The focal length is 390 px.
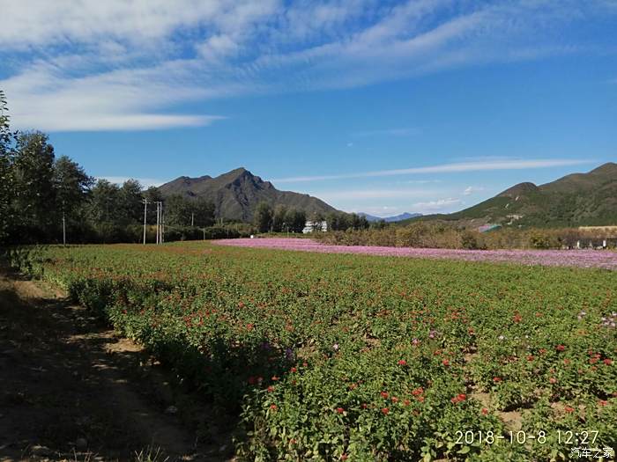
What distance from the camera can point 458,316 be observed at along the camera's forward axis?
360 inches

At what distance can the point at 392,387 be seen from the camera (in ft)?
16.9

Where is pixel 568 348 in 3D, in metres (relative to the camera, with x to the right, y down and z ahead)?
(4.46, 2.03, 6.62)

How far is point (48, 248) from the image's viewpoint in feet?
121

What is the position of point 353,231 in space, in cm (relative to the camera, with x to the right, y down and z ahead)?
(529, 0, 4491)

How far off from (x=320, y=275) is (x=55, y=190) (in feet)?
148

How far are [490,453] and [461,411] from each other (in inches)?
30.5

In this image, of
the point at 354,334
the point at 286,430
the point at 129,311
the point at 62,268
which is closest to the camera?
the point at 286,430

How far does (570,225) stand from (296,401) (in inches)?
3442

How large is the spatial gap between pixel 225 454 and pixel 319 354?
2539mm

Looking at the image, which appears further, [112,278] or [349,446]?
[112,278]

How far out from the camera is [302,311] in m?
10.1

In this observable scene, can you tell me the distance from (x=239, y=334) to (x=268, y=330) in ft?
2.68

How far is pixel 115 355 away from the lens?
28.5ft

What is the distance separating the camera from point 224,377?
231 inches

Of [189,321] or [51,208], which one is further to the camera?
[51,208]

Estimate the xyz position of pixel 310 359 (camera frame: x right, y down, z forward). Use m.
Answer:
(0.04, 2.16, 6.46)

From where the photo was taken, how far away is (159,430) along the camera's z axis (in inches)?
215

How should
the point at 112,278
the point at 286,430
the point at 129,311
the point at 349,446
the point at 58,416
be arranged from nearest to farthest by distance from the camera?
the point at 349,446, the point at 286,430, the point at 58,416, the point at 129,311, the point at 112,278

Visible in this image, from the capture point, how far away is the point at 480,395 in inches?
234

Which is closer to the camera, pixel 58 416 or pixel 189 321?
pixel 58 416

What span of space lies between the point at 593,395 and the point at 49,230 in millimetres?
58335

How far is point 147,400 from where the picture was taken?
21.0ft
